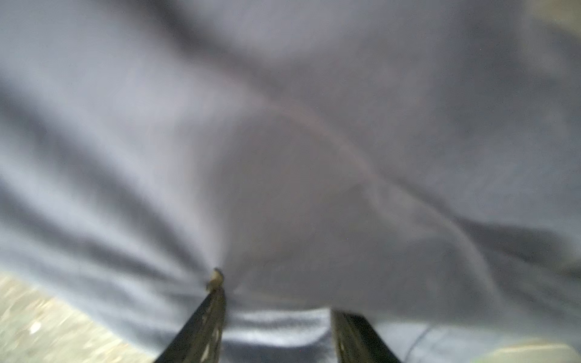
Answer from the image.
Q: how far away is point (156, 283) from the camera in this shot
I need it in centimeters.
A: Approx. 9.7 centimeters
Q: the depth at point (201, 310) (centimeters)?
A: Approx. 7.3 centimeters
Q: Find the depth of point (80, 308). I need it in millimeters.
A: Approx. 110 millimeters
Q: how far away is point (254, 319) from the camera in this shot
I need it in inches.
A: Approx. 3.7 inches
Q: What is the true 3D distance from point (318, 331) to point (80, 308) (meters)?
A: Approx. 0.127 meters
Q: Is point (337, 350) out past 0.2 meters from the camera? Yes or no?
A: No
